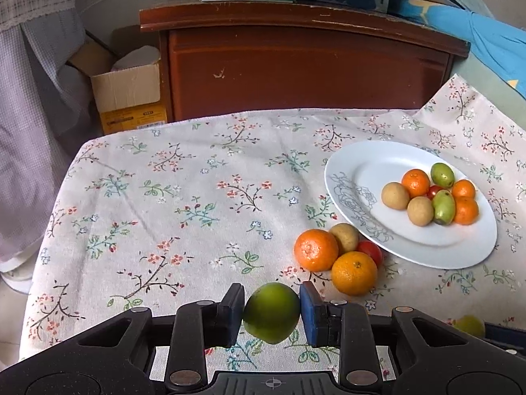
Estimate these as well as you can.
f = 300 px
**Question:** How far should the jaws open to grab the orange at <315, 247>?
**Answer:** 3.4 cm

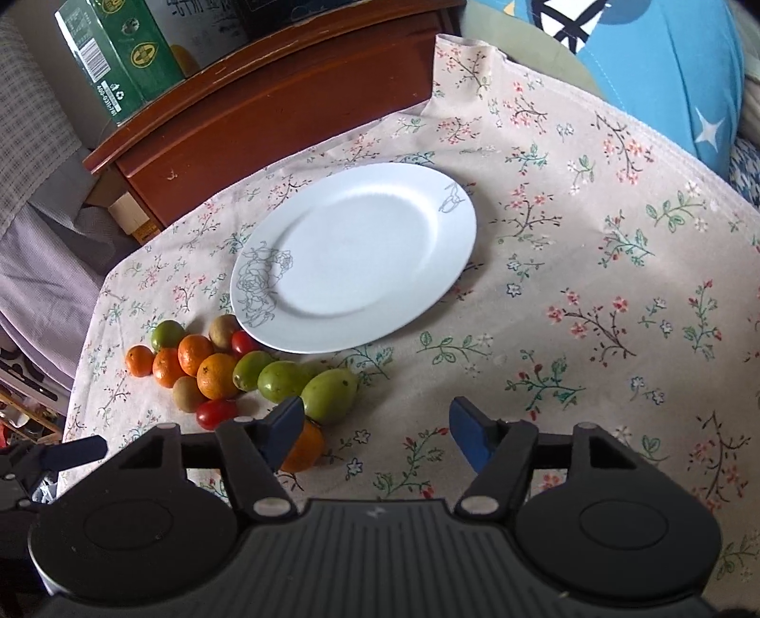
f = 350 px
**Question:** How far should the jaws open to grab the spotted green fruit at <328, 398>?
**Answer:** 2.7 cm

